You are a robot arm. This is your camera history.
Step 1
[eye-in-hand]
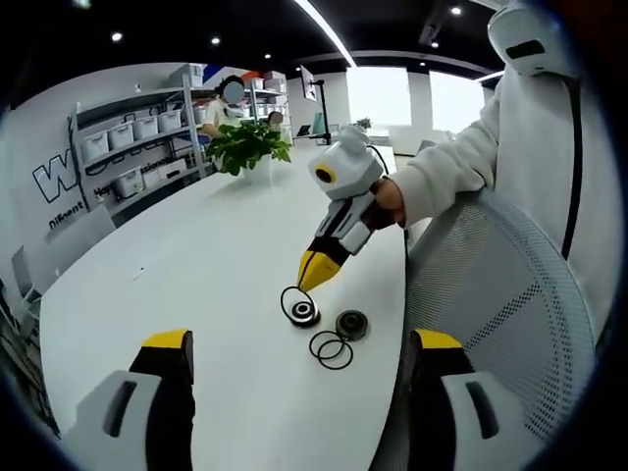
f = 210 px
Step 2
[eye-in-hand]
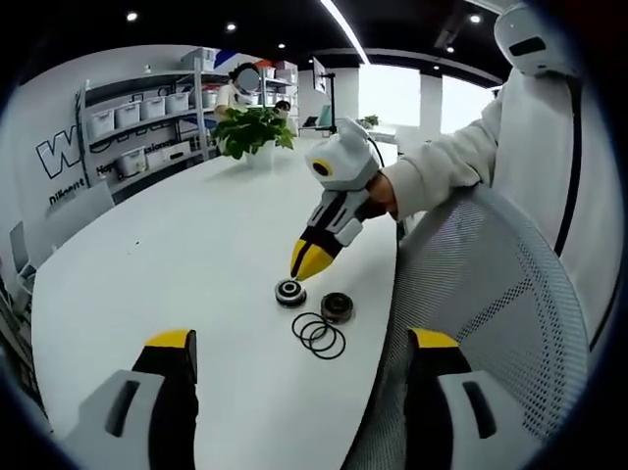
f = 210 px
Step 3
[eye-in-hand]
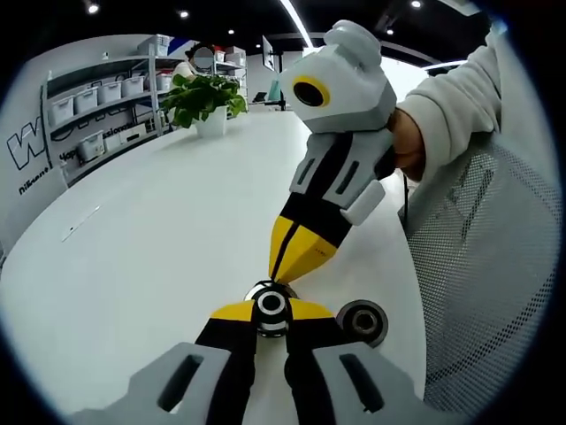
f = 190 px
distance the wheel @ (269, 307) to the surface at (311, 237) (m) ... 0.06
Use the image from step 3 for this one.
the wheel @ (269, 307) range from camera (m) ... 0.12
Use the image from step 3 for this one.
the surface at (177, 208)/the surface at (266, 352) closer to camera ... surface at (266, 352)
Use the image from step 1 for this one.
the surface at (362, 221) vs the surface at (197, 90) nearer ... surface at (362, 221)
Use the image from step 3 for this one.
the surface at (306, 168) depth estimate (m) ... 0.16
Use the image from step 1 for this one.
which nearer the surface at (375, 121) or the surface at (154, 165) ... surface at (154, 165)
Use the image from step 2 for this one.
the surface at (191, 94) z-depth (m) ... 1.80
